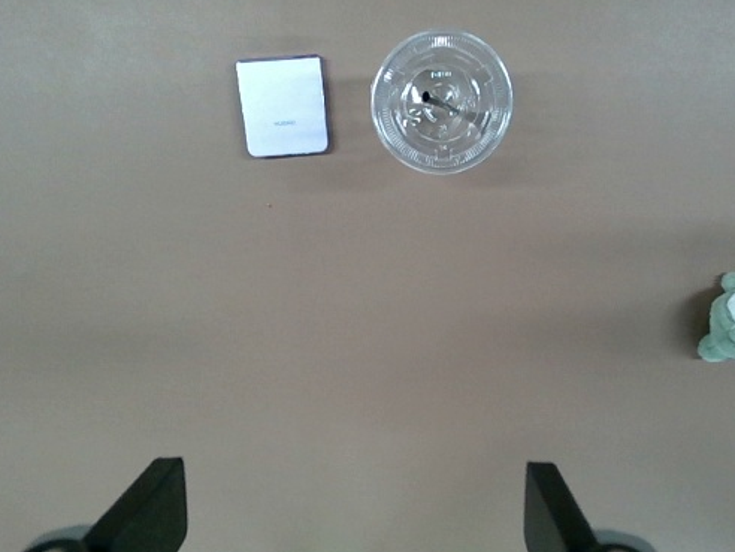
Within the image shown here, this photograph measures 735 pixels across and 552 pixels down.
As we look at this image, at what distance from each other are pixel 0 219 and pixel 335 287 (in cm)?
33.7

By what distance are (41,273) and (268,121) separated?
28.4cm

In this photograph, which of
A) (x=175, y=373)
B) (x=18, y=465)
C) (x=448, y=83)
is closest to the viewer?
(x=448, y=83)

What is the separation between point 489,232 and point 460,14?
0.671ft

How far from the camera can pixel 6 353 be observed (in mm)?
629

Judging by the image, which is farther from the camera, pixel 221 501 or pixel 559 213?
pixel 221 501

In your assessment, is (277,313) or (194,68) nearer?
(194,68)

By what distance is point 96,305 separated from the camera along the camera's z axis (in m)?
0.609

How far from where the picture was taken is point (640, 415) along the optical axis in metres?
0.618

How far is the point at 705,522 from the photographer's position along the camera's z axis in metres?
0.653

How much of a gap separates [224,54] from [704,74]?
446 mm

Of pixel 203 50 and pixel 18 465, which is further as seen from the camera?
pixel 18 465

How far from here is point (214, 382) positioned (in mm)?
628

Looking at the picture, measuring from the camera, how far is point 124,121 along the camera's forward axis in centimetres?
55.5

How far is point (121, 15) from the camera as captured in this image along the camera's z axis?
1.732ft

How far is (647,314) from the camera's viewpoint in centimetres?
58.5

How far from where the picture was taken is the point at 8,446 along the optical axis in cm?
66.1

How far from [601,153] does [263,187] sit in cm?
32.8

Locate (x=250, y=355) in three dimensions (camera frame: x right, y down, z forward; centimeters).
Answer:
(-12.3, 8.3, 61.7)

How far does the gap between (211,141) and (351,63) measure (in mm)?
152

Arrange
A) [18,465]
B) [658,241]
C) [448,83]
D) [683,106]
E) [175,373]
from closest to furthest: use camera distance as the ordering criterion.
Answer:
[448,83]
[683,106]
[658,241]
[175,373]
[18,465]

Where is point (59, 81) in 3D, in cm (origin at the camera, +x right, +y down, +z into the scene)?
(-28.7, -18.1, 54.7)

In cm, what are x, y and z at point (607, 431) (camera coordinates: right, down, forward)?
(26.5, 17.2, 62.5)
